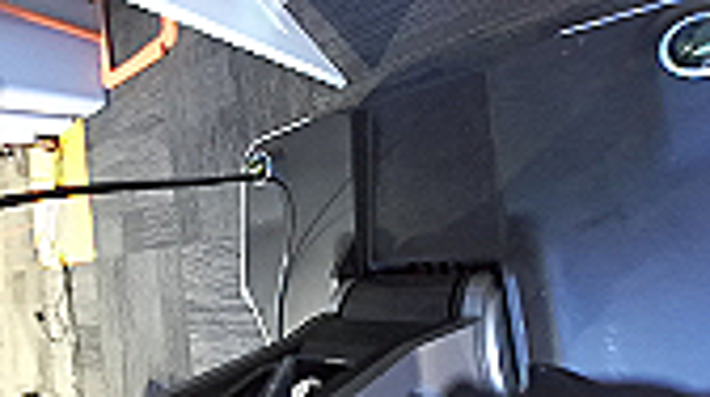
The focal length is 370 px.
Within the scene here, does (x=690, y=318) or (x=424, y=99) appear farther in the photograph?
(x=424, y=99)

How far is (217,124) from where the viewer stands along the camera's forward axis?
1.076 m

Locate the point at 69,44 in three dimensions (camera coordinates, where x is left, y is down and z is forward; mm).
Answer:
(1000, -574, 1332)

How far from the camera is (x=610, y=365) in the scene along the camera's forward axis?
12.95 inches

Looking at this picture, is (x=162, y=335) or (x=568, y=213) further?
(x=162, y=335)

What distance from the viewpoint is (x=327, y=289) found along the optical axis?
0.513 metres

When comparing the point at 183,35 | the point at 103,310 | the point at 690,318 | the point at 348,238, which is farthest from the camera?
the point at 103,310

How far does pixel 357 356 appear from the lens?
10.77 inches

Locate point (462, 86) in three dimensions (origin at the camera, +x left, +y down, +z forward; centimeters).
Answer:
(-15.3, -15.0, 47.8)

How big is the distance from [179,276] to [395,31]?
3.161 feet

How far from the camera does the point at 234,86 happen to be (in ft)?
3.391

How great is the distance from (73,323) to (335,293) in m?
1.747

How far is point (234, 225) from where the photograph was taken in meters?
1.036

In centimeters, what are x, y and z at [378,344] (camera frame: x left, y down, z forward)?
(-2.6, 10.9, 28.3)

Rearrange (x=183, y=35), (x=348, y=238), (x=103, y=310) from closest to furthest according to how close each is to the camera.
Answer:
(x=348, y=238) → (x=183, y=35) → (x=103, y=310)

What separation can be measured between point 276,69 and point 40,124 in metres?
1.215

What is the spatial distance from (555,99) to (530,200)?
107 mm

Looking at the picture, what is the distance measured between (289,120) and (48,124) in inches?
49.50

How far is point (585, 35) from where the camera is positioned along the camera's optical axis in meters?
0.366

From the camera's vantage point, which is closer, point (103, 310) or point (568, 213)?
point (568, 213)

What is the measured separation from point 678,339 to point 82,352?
197.0 centimetres

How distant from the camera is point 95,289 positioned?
1.505 m

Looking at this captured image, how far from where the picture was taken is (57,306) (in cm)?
172.4
